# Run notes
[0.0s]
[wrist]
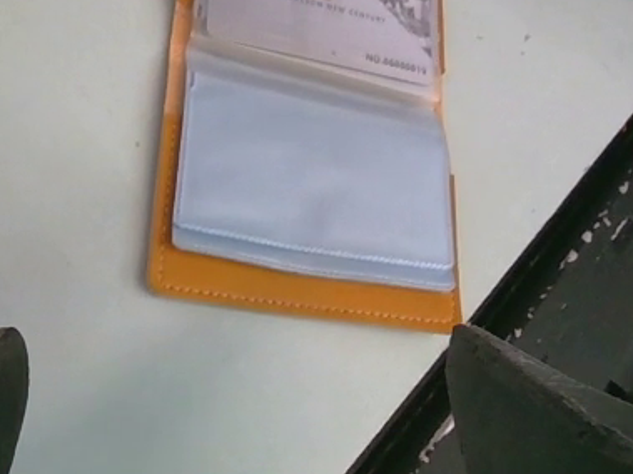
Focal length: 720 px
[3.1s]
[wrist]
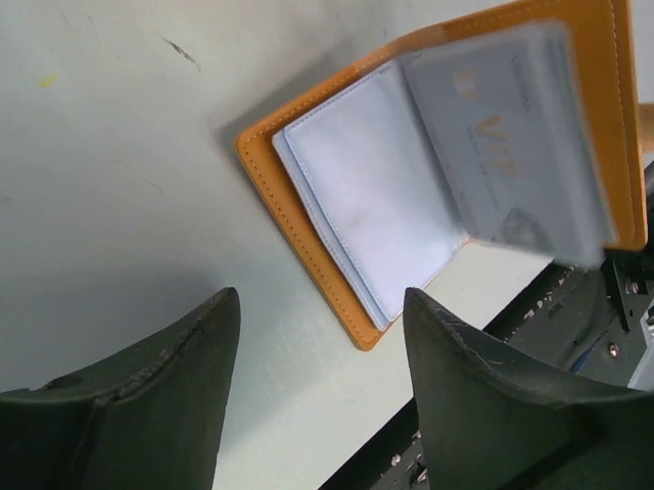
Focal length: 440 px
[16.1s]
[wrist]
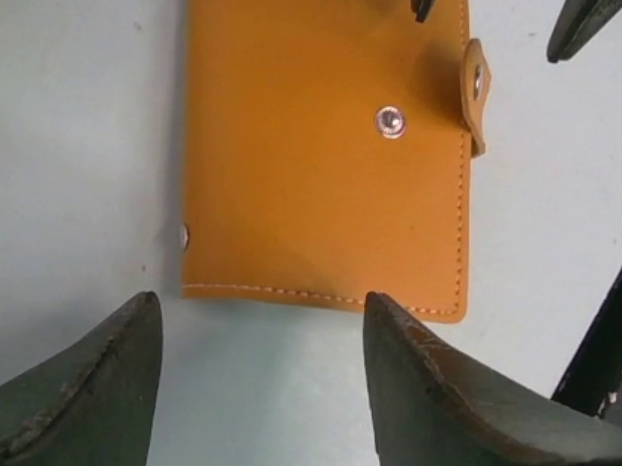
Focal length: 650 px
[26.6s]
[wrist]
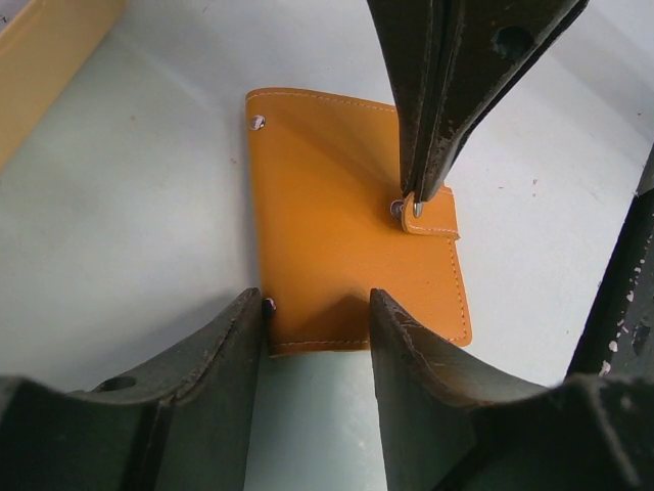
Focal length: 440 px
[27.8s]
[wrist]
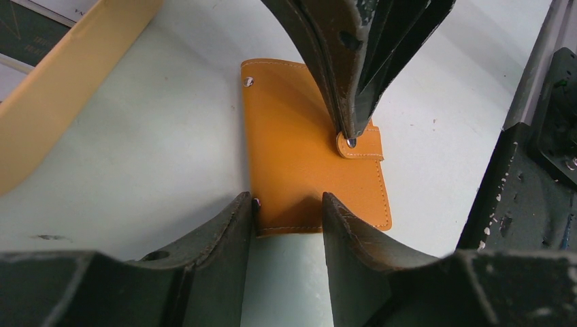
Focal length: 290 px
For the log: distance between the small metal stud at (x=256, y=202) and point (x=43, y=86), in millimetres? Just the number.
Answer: 97
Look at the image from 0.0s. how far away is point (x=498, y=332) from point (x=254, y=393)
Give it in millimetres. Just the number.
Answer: 94
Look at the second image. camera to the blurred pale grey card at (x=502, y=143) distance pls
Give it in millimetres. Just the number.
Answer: 167
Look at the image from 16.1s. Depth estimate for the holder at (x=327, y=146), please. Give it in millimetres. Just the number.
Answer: 174
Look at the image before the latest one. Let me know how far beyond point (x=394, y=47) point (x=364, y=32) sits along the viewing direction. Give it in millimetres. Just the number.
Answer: 125
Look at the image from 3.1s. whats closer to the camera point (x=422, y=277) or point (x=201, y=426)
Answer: point (x=201, y=426)
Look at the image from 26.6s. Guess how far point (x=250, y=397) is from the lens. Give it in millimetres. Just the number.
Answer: 116
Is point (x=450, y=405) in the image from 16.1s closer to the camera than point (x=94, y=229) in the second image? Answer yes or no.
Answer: yes
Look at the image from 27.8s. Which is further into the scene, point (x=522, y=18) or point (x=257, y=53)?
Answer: point (x=522, y=18)
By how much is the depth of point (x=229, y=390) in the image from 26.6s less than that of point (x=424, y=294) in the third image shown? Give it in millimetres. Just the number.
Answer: 83
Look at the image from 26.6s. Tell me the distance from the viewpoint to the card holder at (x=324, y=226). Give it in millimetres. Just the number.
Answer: 160
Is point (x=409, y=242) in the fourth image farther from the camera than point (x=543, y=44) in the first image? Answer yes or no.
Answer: no
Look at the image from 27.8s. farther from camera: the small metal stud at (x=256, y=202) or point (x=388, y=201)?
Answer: point (x=388, y=201)
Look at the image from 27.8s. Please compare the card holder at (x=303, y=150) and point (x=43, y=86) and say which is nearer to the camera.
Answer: point (x=43, y=86)
